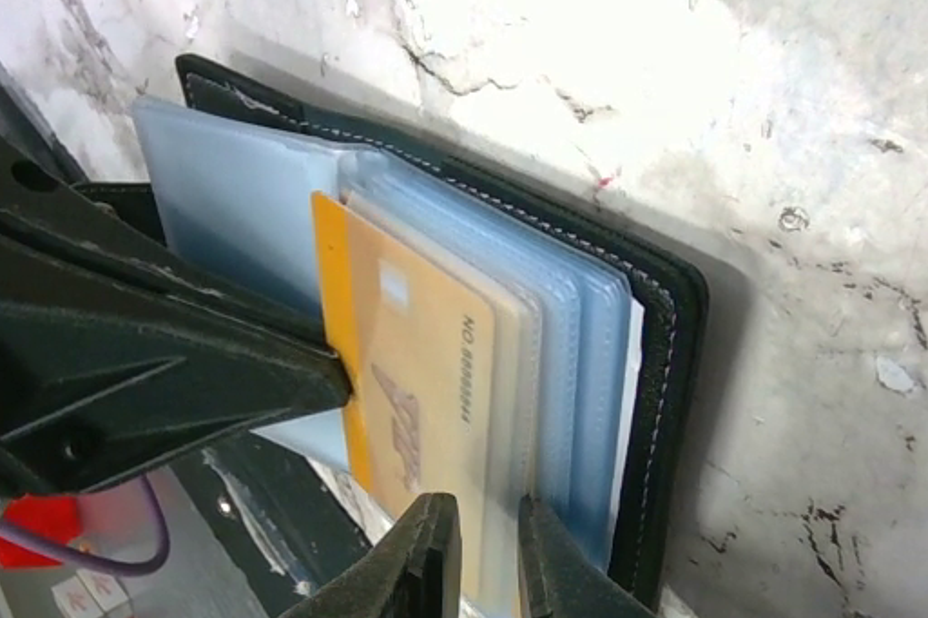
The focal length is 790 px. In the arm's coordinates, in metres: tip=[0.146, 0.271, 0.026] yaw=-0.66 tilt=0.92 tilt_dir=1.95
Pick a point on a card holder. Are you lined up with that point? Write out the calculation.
Card holder: pixel (667, 287)
Going straight down, the gripper lands at: (507, 501)
Offset right in the picture ≈ 0.030 m
Offset up in the picture ≈ 0.049 m
Picture right, in the arm's axes = (cos(yaw), sin(yaw)) = (cos(-0.66), sin(-0.66)) = (0.790, -0.613)
Picture up, in the arm's axes = (-sin(yaw), cos(yaw)) = (0.613, 0.790)
Move = offset right × picture right + offset up × picture up = 0.030 × (0.790, -0.613) + 0.049 × (0.613, 0.790) = (0.054, 0.020) m
Target = tip + move = (0.146, 0.271) + (0.054, 0.020) = (0.200, 0.291) m
Distance to move = √(0.054² + 0.020²) = 0.058 m
Lined up (within 0.02 m)? 0.058 ≥ 0.02, so no
